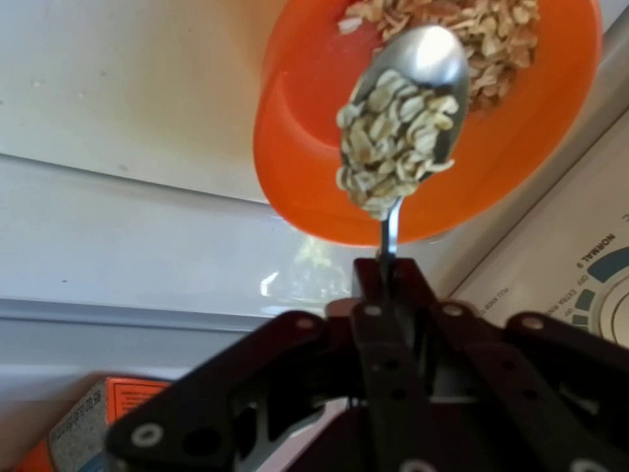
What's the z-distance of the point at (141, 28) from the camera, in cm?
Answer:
16.3 cm
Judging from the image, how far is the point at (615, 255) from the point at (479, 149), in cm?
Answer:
9.4 cm
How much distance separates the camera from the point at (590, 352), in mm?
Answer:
110 mm
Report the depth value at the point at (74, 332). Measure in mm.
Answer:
307 mm
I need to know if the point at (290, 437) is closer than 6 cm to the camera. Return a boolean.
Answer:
false
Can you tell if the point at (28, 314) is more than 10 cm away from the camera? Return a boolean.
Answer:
true
